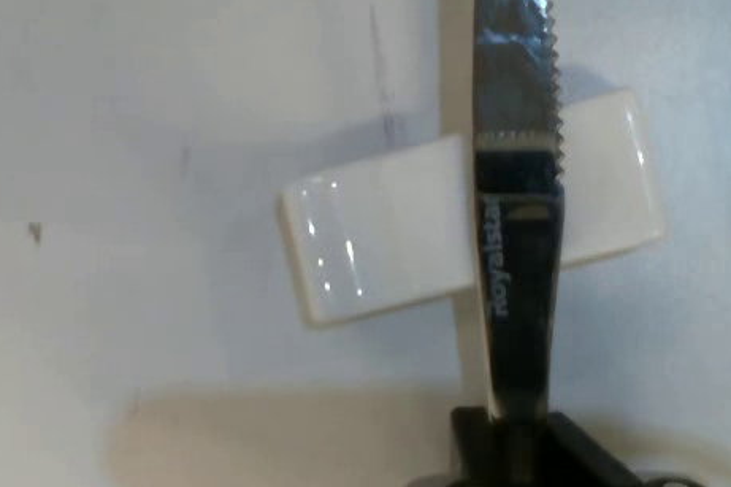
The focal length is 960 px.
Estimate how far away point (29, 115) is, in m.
0.217
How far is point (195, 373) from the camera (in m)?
0.214
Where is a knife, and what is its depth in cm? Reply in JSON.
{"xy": [519, 191], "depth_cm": 17.3}
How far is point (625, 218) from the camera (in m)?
0.188
